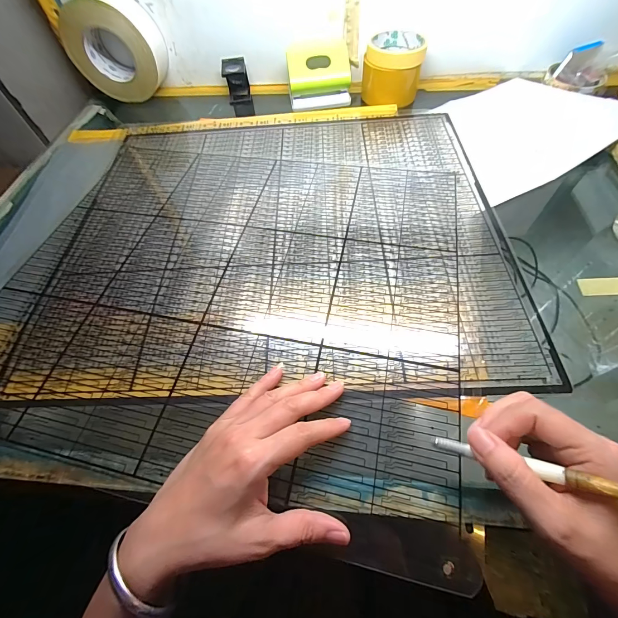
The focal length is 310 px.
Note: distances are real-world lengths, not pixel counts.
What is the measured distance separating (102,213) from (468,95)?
601 mm

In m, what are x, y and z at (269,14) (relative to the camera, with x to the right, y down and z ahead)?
(-0.066, -0.494, 0.510)

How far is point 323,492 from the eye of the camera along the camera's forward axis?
0.238 metres

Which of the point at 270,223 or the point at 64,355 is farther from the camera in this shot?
the point at 270,223

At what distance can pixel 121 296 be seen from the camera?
33.8 centimetres

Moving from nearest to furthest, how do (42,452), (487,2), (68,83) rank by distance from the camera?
(42,452) < (487,2) < (68,83)

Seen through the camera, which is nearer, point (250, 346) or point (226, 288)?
point (250, 346)

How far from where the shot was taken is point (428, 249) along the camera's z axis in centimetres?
34.2

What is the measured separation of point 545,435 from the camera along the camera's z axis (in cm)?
19.1

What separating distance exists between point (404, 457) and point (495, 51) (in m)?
0.657

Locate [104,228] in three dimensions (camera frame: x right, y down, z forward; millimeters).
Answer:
(-261, -103, 399)

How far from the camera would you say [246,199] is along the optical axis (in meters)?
0.406

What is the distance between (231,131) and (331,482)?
509 mm

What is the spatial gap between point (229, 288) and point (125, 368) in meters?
0.123

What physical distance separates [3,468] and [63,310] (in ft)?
0.483

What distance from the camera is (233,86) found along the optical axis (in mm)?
563

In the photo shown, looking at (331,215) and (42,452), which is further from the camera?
(331,215)

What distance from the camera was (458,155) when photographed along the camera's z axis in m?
0.425

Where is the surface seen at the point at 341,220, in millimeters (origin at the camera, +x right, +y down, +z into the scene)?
(40, -107, 375)

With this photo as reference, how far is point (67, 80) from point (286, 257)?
800 mm

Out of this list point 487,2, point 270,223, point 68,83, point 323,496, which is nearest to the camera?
point 323,496

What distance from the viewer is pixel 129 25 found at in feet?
1.558

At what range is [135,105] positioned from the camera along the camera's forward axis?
0.593 metres
